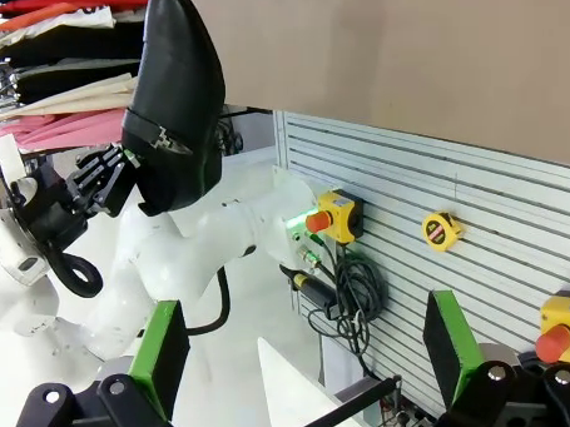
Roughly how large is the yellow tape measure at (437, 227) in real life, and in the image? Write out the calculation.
Real span ≈ 6.0 cm
Endpoints: (427, 217), (454, 244)
Span in the image = sqrt((454 - 427)^2 + (244 - 217)^2) = 38 px
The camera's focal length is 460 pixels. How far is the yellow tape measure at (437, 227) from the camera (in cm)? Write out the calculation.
Distance from the camera = focal length * real span / span in the image = 460 * 6.0 / 38 = 72.6 cm
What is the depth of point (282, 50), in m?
0.714
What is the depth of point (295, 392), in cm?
111.0
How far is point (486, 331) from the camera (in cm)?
66.4
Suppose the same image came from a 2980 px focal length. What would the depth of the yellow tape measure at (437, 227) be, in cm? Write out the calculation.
Distance from the camera = focal length * real span / span in the image = 2980 * 6.0 / 38 = 470.5 cm
